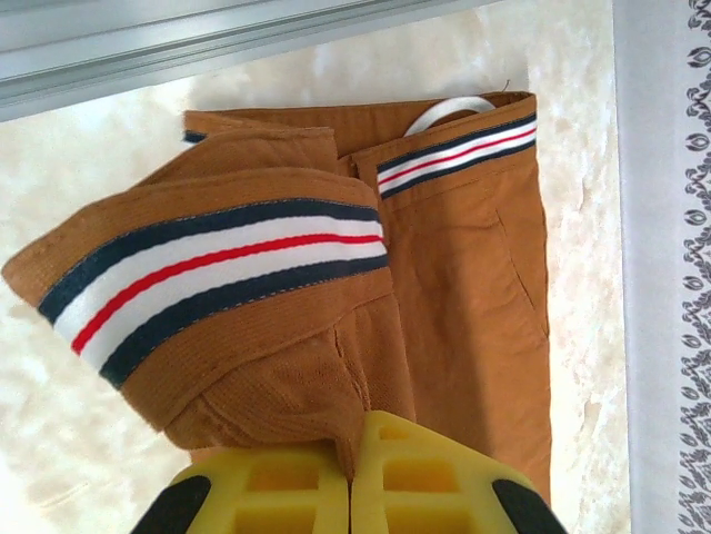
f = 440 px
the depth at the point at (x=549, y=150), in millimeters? approx. 312 mm
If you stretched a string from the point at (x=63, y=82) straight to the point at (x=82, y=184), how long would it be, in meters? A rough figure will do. approx. 0.04 m
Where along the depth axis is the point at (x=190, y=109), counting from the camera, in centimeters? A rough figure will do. approx. 20 cm
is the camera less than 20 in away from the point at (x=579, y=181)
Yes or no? yes
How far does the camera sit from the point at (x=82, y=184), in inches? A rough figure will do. approx. 7 in
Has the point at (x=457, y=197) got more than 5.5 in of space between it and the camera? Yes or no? yes
